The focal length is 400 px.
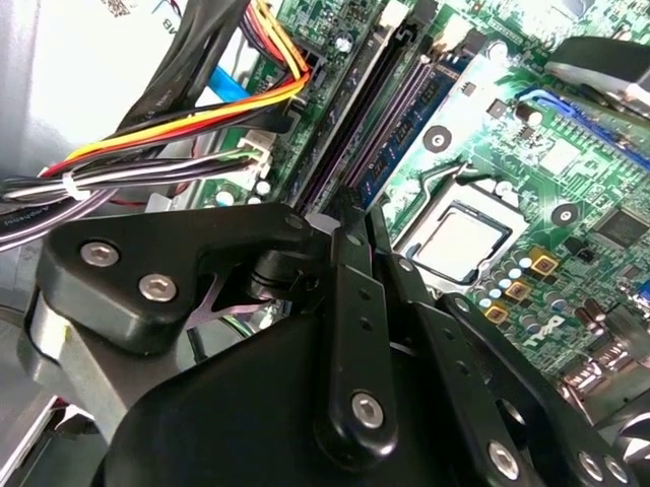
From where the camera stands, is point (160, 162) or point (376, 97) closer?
point (160, 162)

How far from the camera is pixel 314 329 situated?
88 mm

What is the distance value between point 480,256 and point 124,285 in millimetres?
169

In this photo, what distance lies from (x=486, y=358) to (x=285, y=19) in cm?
13.5

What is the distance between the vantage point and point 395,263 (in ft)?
0.427

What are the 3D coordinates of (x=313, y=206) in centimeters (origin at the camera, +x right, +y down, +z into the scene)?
(-0.5, -1.5, 18.5)

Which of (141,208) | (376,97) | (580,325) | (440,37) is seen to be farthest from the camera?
(580,325)

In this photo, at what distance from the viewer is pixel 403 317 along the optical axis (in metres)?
0.109

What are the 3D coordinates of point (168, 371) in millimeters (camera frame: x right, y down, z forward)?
(-28, 24, 71)

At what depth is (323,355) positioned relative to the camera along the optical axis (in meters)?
0.079

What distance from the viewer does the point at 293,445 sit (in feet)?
0.203

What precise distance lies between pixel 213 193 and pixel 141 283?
11.7cm

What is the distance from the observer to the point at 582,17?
146 millimetres

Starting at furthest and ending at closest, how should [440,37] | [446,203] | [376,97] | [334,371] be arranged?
[446,203] → [376,97] → [440,37] → [334,371]

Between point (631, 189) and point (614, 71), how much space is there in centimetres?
10.7

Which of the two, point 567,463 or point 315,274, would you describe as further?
point 315,274

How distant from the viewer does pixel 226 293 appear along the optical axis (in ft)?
0.380

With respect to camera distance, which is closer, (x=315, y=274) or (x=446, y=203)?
(x=315, y=274)

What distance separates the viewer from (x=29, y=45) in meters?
0.171

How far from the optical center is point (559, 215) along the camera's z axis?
0.622 feet

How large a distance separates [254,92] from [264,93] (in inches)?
1.64

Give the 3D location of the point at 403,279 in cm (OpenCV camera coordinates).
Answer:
(2.4, 1.2, 12.2)

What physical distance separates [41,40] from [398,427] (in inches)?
8.04
